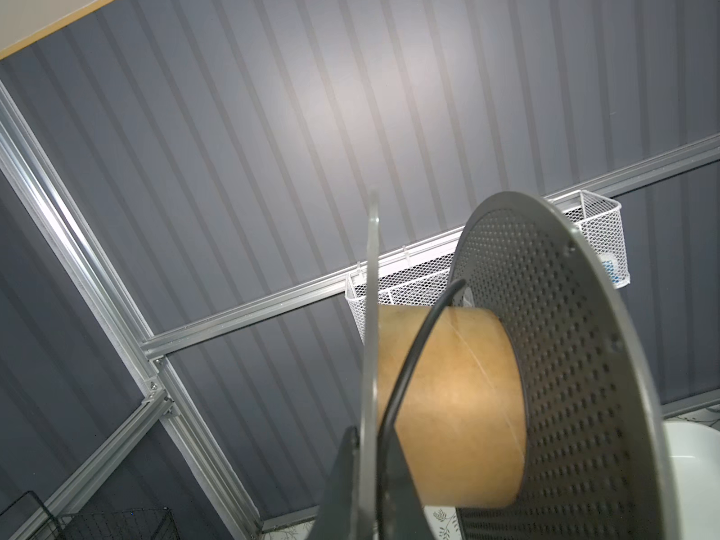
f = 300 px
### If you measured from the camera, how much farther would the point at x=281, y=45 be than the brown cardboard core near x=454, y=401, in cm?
34.2 centimetres

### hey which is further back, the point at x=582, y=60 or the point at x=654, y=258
The point at x=654, y=258

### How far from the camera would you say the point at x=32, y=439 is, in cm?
41.1 centimetres

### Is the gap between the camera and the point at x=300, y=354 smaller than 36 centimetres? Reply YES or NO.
NO

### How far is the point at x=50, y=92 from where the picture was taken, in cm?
48.6 centimetres

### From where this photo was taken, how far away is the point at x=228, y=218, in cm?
53.3 centimetres

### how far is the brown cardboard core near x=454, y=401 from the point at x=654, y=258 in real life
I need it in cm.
64.8 centimetres

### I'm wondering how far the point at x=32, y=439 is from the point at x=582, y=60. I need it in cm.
91.3 centimetres

